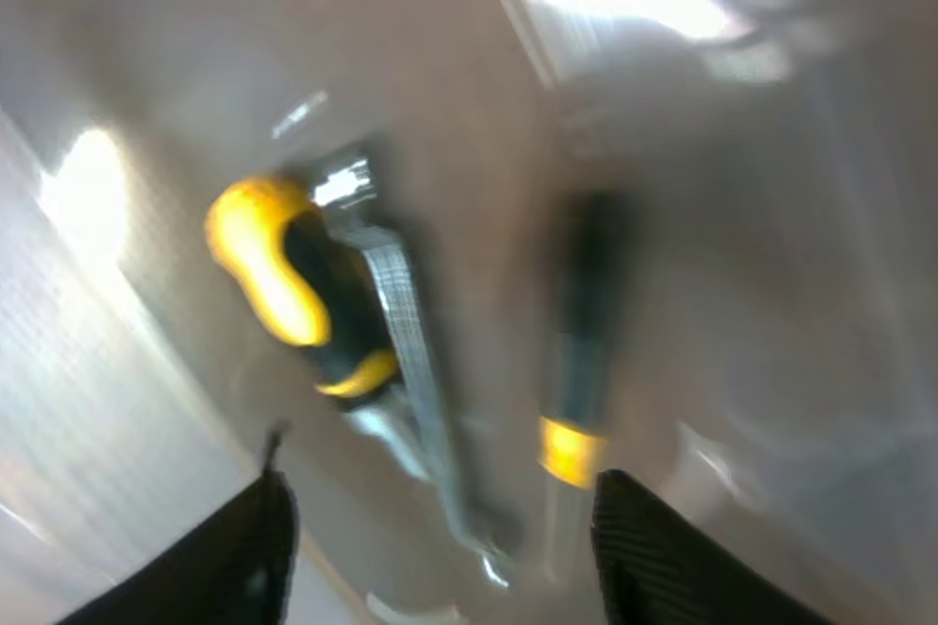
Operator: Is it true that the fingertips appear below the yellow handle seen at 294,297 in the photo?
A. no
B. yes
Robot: B. yes
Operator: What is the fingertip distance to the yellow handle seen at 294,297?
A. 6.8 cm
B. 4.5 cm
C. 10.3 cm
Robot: C. 10.3 cm
